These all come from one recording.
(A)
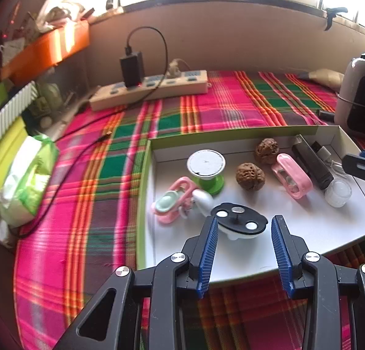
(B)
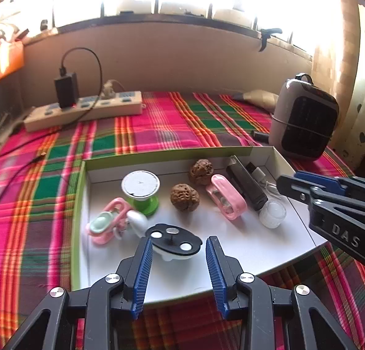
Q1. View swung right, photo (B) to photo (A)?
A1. no

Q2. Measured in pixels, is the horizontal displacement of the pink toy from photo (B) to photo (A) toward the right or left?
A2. right

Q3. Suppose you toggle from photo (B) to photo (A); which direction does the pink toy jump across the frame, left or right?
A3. right

